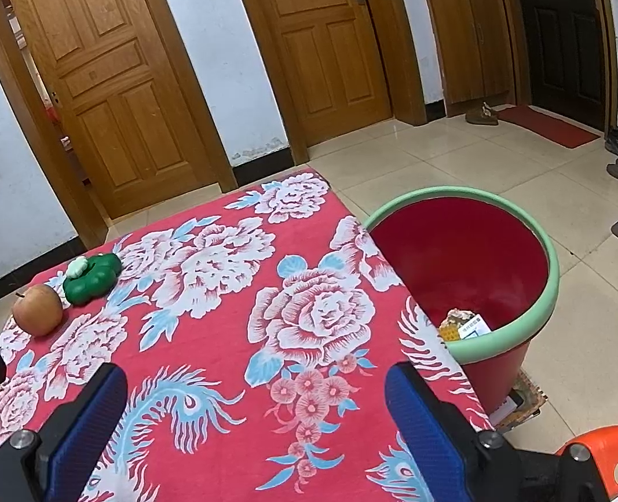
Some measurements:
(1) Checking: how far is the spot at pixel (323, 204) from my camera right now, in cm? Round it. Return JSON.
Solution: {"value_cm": 46}
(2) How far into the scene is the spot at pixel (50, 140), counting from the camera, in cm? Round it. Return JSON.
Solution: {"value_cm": 152}
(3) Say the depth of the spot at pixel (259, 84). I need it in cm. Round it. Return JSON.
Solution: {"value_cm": 176}
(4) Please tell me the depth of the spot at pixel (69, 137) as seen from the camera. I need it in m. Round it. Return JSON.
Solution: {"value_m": 1.76}
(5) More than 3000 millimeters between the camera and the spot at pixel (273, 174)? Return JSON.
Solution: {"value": false}
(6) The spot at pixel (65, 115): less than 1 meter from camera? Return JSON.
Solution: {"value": false}
